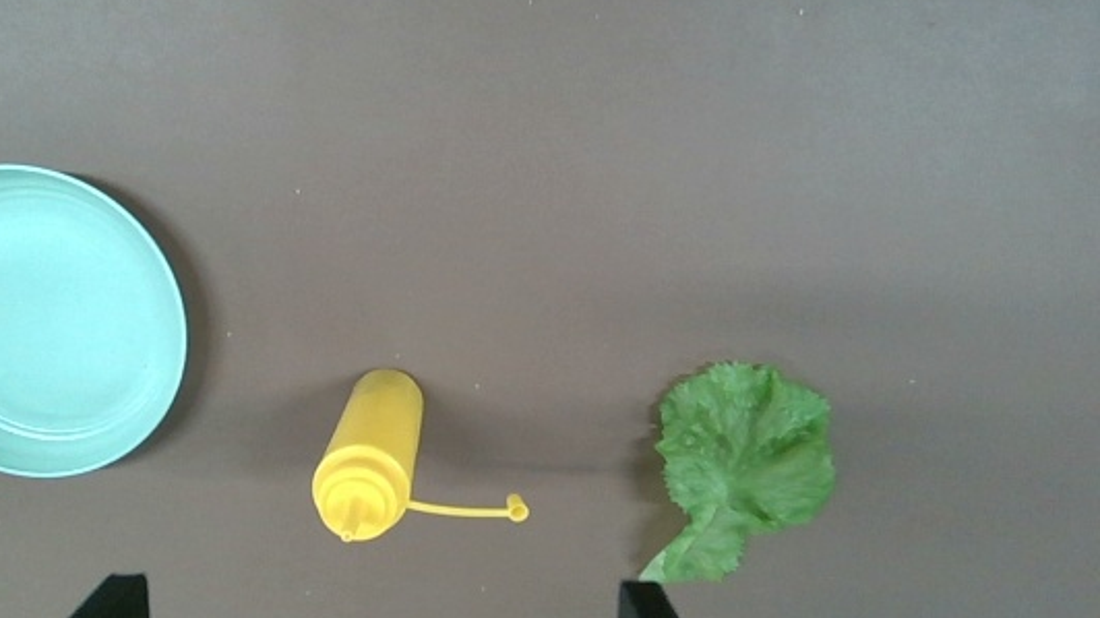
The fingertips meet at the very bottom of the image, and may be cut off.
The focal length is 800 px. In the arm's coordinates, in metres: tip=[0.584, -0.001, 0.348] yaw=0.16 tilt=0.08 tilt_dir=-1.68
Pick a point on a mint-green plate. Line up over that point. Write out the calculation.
Mint-green plate: pixel (27, 315)
Going straight down, the gripper lands at: (431, 297)
Gap right in the image ≈ -0.256 m
Gap up in the image ≈ -0.007 m
Image right, in the arm's axes = (cos(yaw), sin(yaw)) = (cos(0.16), sin(0.16)) = (0.987, 0.159)
Image up, in the arm's axes = (-sin(yaw), cos(yaw)) = (-0.159, 0.987)
Move = gap right · image right + gap up · image up = -0.256 · (0.987, 0.159) + (-0.007) · (-0.159, 0.987) = (-0.252, -0.048) m
New position = tip + move = (0.584, -0.001) + (-0.252, -0.048) = (0.332, -0.049) m
Length of the move = √((-0.252)² + (-0.048)²) = 0.257 m
Lined up before moving (within 0.02 m)? 0.257 ≥ 0.02, so no
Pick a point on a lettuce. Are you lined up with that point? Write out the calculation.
Lettuce: pixel (743, 433)
Going straight down, the gripper lands at: (431, 297)
Gap right in the image ≈ 0.199 m
Gap up in the image ≈ -0.090 m
Image right, in the arm's axes = (cos(yaw), sin(yaw)) = (cos(0.16), sin(0.16)) = (0.987, 0.159)
Image up, in the arm's axes = (-sin(yaw), cos(yaw)) = (-0.159, 0.987)
Move = gap right · image right + gap up · image up = 0.199 · (0.987, 0.159) + (-0.090) · (-0.159, 0.987) = (0.211, -0.057) m
New position = tip + move = (0.584, -0.001) + (0.211, -0.057) = (0.795, -0.058) m
Length of the move = √(0.211² + (-0.057)²) = 0.219 m
Lined up (within 0.02 m)? 0.219 ≥ 0.02, so no
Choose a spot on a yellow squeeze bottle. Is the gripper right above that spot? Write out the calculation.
Yellow squeeze bottle: pixel (367, 470)
Going straight down, the gripper lands at: (431, 297)
Gap right in the image ≈ -0.028 m
Gap up in the image ≈ -0.055 m
Image right, in the arm's axes = (cos(yaw), sin(yaw)) = (cos(0.16), sin(0.16)) = (0.987, 0.159)
Image up, in the arm's axes = (-sin(yaw), cos(yaw)) = (-0.159, 0.987)
Move = gap right · image right + gap up · image up = -0.028 · (0.987, 0.159) + (-0.055) · (-0.159, 0.987) = (-0.019, -0.059) m
New position = tip + move = (0.584, -0.001) + (-0.019, -0.059) = (0.565, -0.060) m
Length of the move = √((-0.019)² + (-0.059)²) = 0.062 m
Lined up (within 0.02 m)? 0.062 ≥ 0.02, so no
